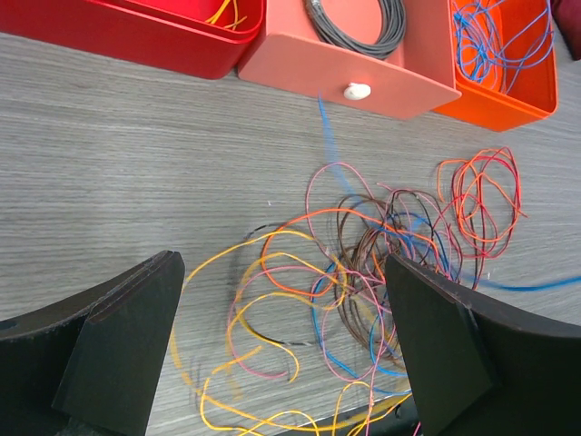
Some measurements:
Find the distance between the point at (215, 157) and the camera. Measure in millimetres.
262 millimeters

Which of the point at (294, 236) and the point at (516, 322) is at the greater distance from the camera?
the point at (294, 236)

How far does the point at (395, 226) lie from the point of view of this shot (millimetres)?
334 millimeters

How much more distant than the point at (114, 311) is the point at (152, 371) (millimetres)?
26 millimeters

